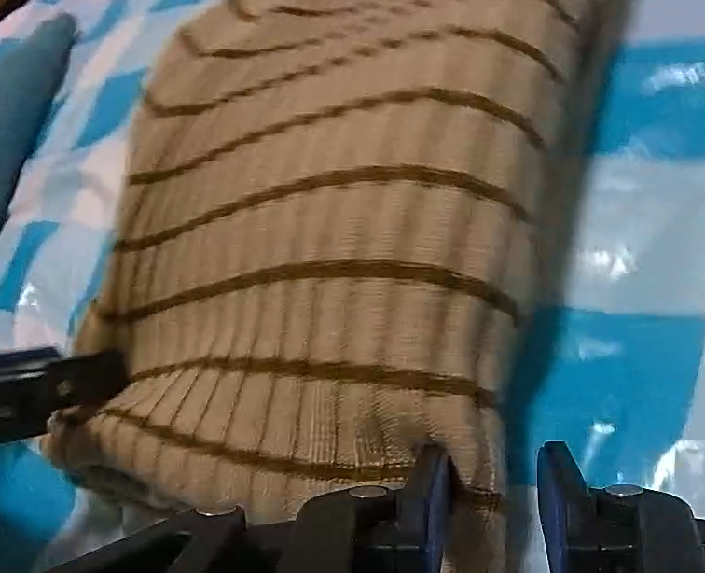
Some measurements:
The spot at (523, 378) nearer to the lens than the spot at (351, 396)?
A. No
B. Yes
A
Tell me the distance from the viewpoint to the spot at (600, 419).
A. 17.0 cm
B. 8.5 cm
A
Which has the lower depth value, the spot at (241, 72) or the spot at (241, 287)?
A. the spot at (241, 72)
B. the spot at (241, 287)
B
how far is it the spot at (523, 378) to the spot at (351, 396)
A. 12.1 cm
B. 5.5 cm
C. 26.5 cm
B
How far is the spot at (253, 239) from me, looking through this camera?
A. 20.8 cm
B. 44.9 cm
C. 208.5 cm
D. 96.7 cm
A
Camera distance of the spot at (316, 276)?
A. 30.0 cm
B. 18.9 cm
B
